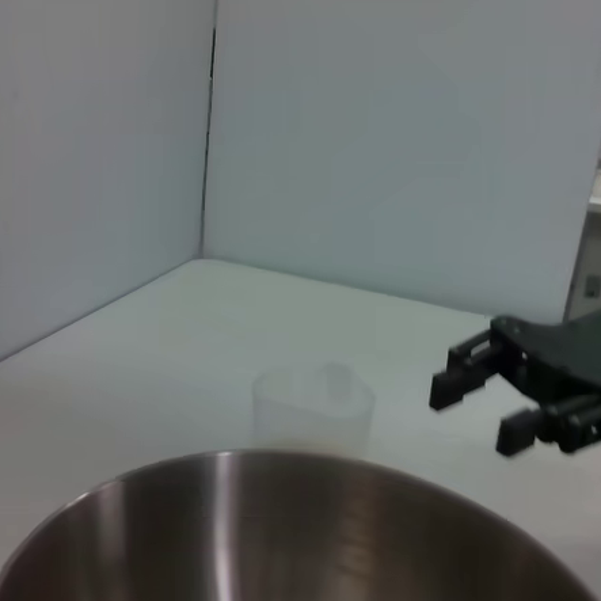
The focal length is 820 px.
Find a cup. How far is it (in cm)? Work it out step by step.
Position in the image: (312, 406)
Opposite edges: (252, 399), (374, 413)
Size in the image = √((374 − 252)² + (413 − 399)²) = 123 px
True size ≈ 8.9 cm
Depth = focal length × true size / size in the image = 820 × 8.9 / 123 = 59.3 cm
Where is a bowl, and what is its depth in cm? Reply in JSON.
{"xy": [286, 531], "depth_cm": 38.4}
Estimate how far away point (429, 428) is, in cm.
60.4
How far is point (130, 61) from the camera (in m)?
0.750
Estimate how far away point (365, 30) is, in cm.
83.5
